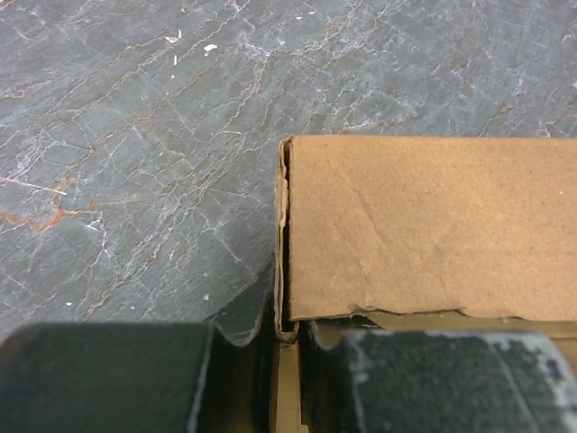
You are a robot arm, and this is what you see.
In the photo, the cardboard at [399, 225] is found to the right of the gripper.
